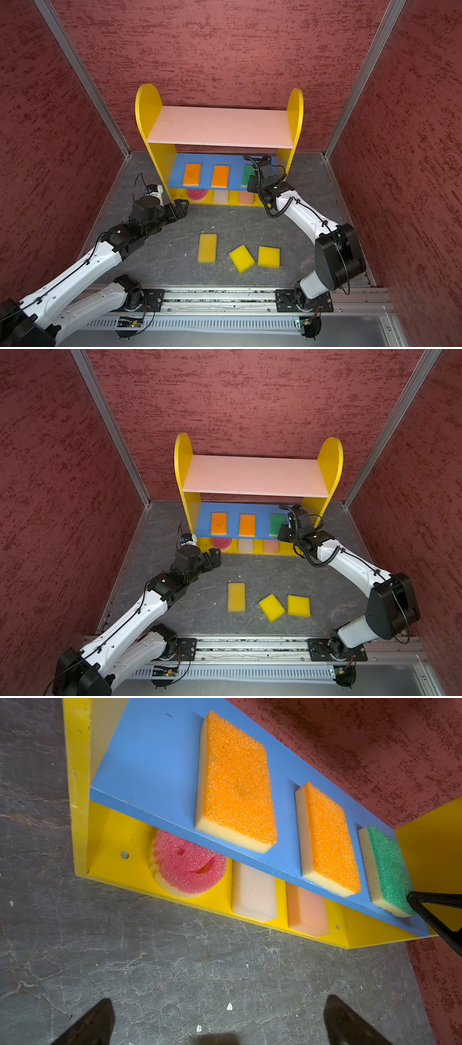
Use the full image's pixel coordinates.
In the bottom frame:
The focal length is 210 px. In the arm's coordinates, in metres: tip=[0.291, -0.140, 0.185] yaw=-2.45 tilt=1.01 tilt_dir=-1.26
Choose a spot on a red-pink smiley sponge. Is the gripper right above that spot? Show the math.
Red-pink smiley sponge: at (191, 866)
Spot straight below the gripper: (134, 1002)
Error right in the image ≈ 0.036 m
Error up in the image ≈ 0.143 m
Image right, in the arm's axes = (cos(yaw), sin(yaw)) = (cos(-2.45), sin(-2.45)) = (-0.770, -0.638)
Image up, in the arm's axes = (-sin(yaw), cos(yaw)) = (0.638, -0.770)
Move = error right × image right + error up × image up = 0.036 × (-0.770, -0.638) + 0.143 × (0.638, -0.770) = (0.064, -0.133) m
Target = tip + move = (0.291, -0.140) + (0.064, -0.133) = (0.355, -0.273) m
Length of the move = √(0.064² + (-0.133)²) = 0.148 m
Lined up (within 0.02 m)? 0.148 ≥ 0.02, so no
